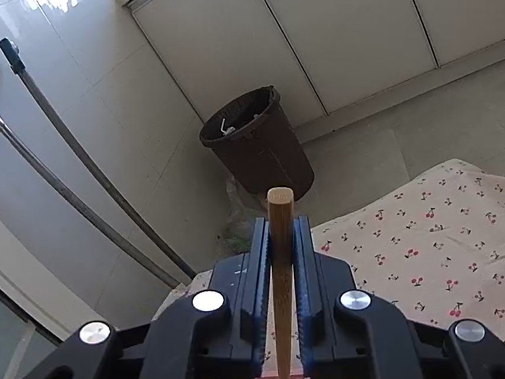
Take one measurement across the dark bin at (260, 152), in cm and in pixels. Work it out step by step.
True size ≈ 21.4 cm
Edge pixels: (226, 166), (295, 136)
Apparent size = √((295 − 226)² + (166 − 136)²) = 75 px
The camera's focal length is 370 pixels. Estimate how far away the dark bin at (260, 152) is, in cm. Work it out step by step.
Distance = focal length × true size ÷ apparent size = 370 × 21.4 ÷ 75 = 105.6 cm
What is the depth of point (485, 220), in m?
0.391
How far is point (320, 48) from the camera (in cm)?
110.7
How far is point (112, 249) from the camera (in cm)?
68.9
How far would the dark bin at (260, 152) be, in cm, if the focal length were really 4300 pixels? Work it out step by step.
Distance = focal length × true size ÷ apparent size = 4300 × 21.4 ÷ 75 = 1226.9 cm
